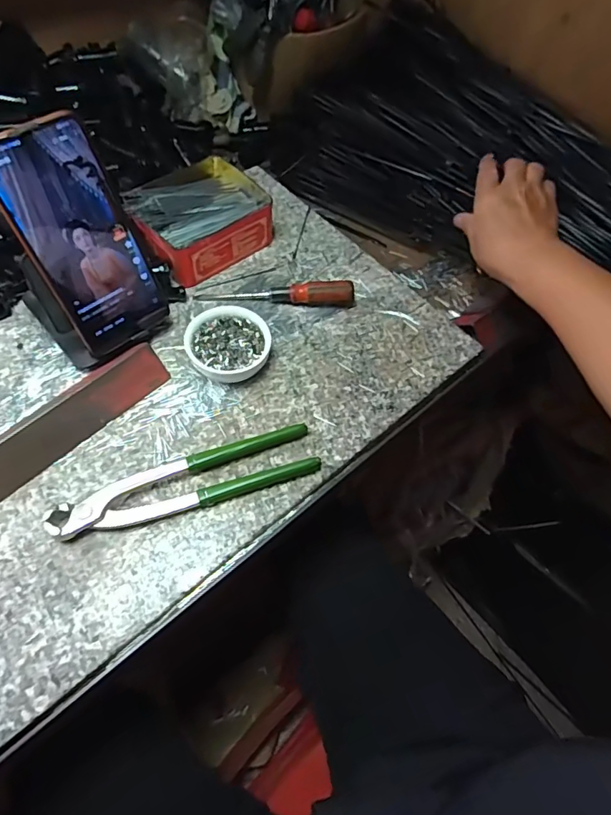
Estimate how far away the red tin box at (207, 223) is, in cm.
50.4
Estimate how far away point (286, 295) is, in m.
0.471
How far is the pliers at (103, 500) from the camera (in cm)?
38.0
